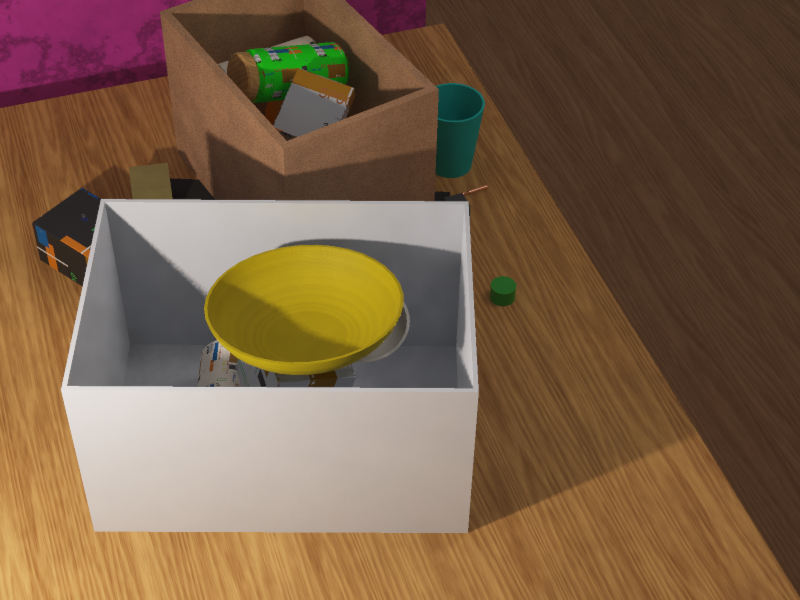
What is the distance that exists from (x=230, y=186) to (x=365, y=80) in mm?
208

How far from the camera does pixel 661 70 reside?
11.035 ft

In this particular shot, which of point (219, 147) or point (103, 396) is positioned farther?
point (219, 147)

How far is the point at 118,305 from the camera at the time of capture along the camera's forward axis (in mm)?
1592

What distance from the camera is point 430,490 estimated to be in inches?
56.75

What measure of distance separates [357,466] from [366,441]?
39mm

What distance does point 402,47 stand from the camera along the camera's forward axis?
207.3cm

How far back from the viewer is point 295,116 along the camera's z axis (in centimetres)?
168.8

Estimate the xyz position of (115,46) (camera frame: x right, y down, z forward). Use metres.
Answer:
(-0.405, -0.361, 2.085)

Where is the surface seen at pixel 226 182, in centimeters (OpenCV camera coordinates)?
(-21.1, -14.3, 177.7)

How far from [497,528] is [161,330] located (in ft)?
1.461

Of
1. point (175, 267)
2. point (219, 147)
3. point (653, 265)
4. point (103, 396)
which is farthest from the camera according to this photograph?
point (653, 265)

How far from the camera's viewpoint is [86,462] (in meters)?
1.408

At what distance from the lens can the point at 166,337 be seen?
165.7 cm

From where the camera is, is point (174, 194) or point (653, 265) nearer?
point (174, 194)

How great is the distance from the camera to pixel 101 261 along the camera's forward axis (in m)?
1.495

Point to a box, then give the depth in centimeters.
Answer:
[312,104], 169.1 centimeters

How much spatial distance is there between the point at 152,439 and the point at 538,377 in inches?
18.48

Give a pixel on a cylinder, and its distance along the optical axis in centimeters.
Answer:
[503, 291], 170.7 centimeters
